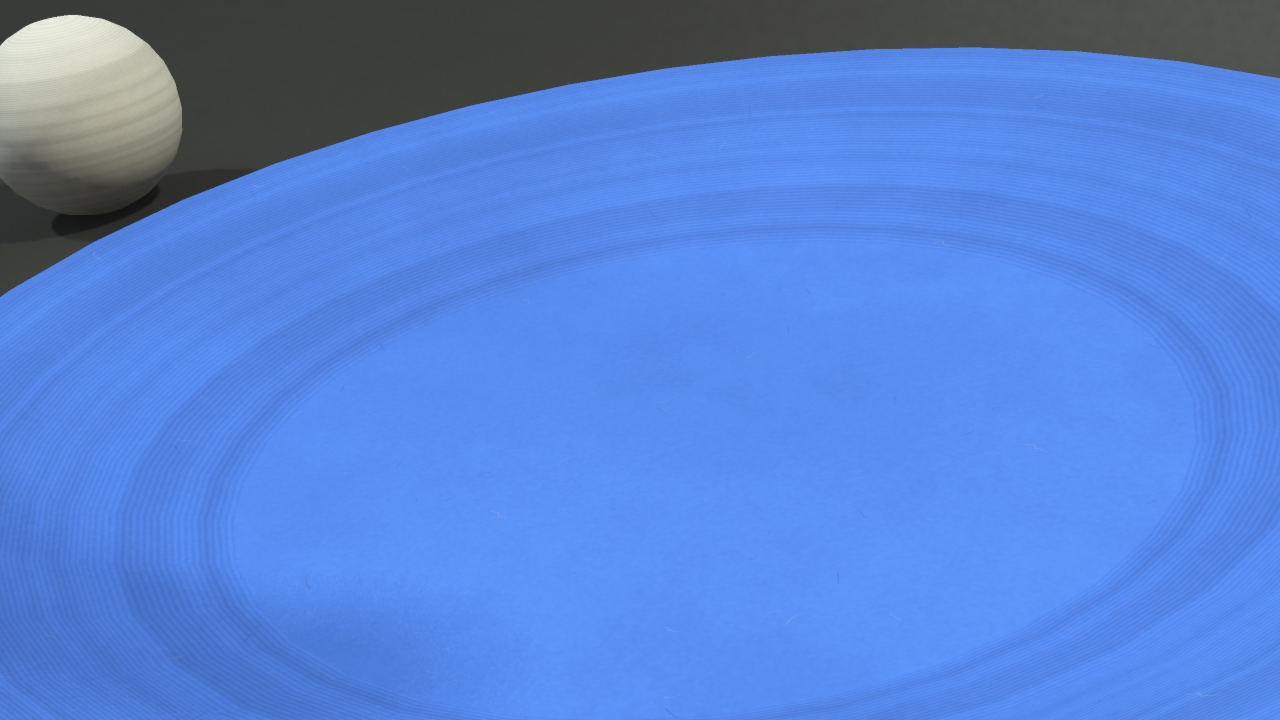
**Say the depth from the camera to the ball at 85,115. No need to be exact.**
34 cm.

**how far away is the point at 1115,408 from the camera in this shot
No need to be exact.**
22 cm.

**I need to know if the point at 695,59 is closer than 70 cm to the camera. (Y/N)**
Y.

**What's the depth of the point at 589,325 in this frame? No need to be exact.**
27 cm.

